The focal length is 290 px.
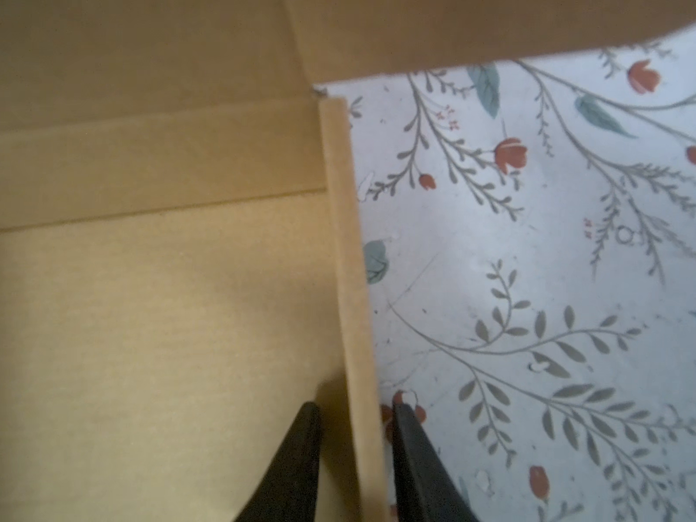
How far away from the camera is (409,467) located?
0.071 metres

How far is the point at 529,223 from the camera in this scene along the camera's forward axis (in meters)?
0.101

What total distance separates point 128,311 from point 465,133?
0.134 metres

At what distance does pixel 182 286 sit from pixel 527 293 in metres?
0.120

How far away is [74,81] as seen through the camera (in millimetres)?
54

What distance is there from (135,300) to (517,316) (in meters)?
0.133

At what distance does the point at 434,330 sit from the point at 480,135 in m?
0.068

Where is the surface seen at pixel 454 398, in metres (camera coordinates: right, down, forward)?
(0.037, 0.044, 0.100)

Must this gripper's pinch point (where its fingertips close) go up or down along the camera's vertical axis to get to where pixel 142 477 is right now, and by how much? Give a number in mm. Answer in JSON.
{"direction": "down", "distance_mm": 19}

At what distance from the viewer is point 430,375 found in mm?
101

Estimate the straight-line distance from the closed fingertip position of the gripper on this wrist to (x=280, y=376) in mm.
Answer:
29

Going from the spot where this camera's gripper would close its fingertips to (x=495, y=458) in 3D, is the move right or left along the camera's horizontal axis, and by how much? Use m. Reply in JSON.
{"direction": "right", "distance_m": 0.046}

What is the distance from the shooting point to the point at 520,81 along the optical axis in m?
0.104

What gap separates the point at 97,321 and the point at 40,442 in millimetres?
42

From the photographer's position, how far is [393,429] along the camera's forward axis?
98 millimetres

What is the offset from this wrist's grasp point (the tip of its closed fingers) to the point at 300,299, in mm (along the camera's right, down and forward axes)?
(-20, -37, 6)

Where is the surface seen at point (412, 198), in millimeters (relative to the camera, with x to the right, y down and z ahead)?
(23, -21, 105)

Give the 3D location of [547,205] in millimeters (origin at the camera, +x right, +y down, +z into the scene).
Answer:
(70, -18, 101)

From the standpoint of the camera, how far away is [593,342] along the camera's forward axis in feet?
0.317

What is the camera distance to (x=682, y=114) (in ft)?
0.322

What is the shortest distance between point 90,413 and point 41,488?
2.8 cm

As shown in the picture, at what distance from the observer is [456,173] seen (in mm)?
104
